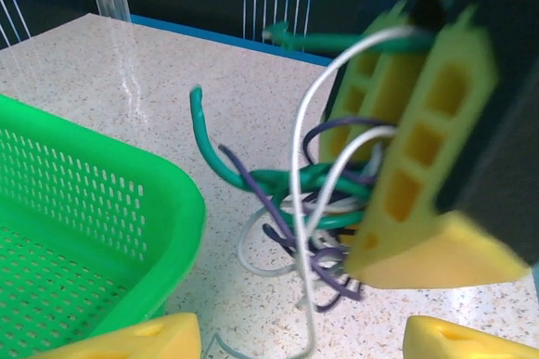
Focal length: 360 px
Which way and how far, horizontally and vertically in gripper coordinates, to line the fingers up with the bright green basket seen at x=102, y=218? left by 14.3 cm, then down by 5.5 cm
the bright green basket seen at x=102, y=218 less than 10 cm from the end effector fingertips nope
